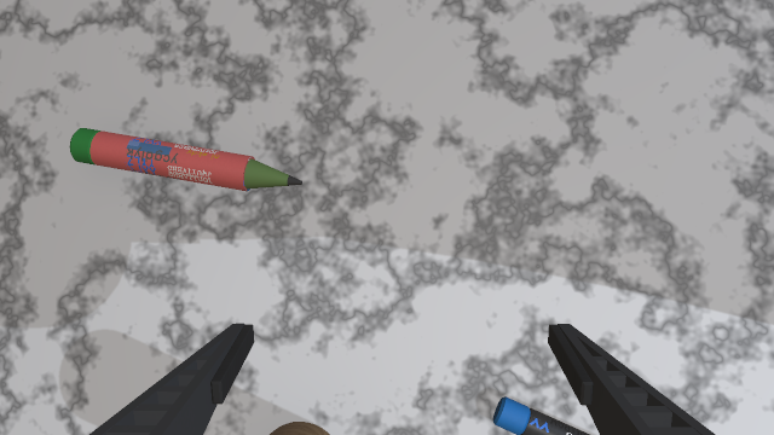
From the hand's current position, the surface at [751, 30] is to the right.
The lateral move that lines the hand up with the surface at [663, 73] is 10.1 cm right.
To line the gripper up with the marker at [175, 161], it should move 8.6 cm left and 3.0 cm up.
Going by the hand-eye camera, the hand must shift toward the surface at [663, 73] up.
The photo places the marker at [175, 161] at a depth of 24.0 cm.
Aligning the TCP with the surface at [313, 286] requires a shift to the left.
